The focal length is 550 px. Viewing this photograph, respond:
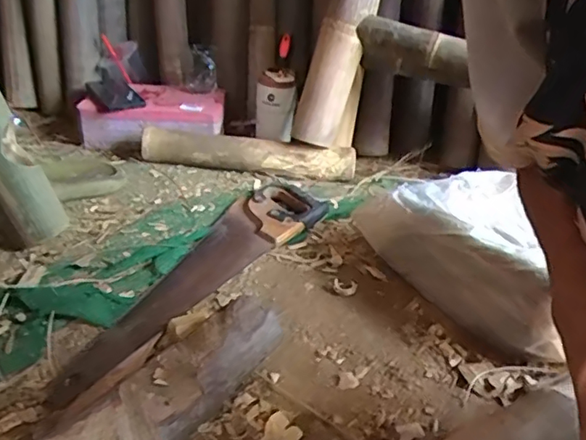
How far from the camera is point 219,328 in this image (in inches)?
20.84

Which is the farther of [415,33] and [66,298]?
[415,33]

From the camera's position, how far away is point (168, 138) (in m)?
0.996

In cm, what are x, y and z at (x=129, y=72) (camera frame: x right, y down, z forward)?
(-37.0, -33.4, 125.2)

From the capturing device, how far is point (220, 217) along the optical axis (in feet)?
2.721

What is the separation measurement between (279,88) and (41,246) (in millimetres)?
533

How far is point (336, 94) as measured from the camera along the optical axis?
98.1 centimetres

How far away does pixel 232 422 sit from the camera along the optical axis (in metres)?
0.508

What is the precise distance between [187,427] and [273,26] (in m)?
1.033

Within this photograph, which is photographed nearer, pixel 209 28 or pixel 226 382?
pixel 226 382

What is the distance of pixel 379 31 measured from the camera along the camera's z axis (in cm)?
92.8

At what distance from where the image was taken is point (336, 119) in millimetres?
1001

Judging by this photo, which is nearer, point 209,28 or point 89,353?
point 89,353

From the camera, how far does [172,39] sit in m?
1.220

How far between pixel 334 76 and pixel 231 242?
15.02 inches

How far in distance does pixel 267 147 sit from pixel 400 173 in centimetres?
26.5

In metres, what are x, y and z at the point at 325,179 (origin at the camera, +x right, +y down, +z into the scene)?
(0.060, -0.074, 1.014)

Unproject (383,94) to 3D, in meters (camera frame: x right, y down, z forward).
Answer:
(0.184, -0.256, 1.127)

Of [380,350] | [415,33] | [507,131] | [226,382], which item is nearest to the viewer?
[507,131]

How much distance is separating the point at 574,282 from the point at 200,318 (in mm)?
405

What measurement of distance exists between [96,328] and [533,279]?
18.60 inches

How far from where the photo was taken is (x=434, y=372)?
59.8 centimetres

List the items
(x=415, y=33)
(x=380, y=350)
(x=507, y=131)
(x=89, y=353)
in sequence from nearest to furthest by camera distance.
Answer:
(x=507, y=131), (x=89, y=353), (x=380, y=350), (x=415, y=33)
